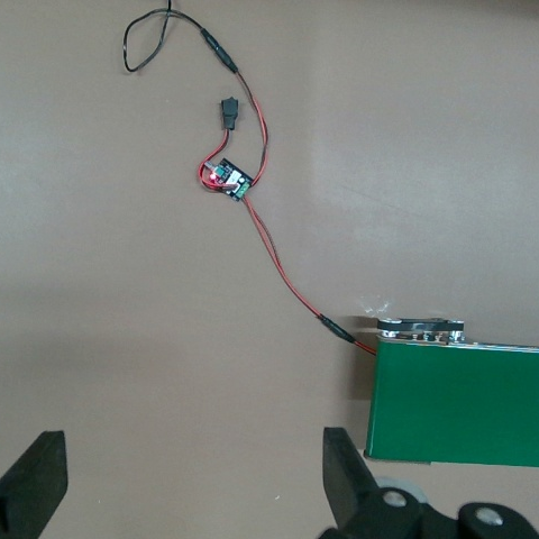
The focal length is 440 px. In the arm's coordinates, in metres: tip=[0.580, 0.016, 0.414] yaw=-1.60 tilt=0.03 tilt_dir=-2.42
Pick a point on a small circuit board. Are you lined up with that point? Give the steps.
Small circuit board: at (227, 173)
Spot straight below the gripper: (211, 287)
Offset right in the picture ≈ 0.024 m
Offset up in the picture ≈ 0.150 m
Picture right, in the arm's axes = (cos(yaw), sin(yaw)) = (cos(-1.60), sin(-1.60)) = (-0.029, -1.000)
Picture up, in the arm's axes = (-sin(yaw), cos(yaw)) = (1.000, -0.029)
Move = offset right · picture right + offset up · picture up = 0.024 · (-0.029, -1.000) + 0.150 · (1.000, -0.029) = (0.149, -0.028) m
Target = tip + move = (0.580, 0.016) + (0.149, -0.028) = (0.729, -0.012) m
Distance to move = √(0.149² + (-0.028)²) = 0.152 m
Lined up (within 0.02 m)? 0.152 ≥ 0.02, so no
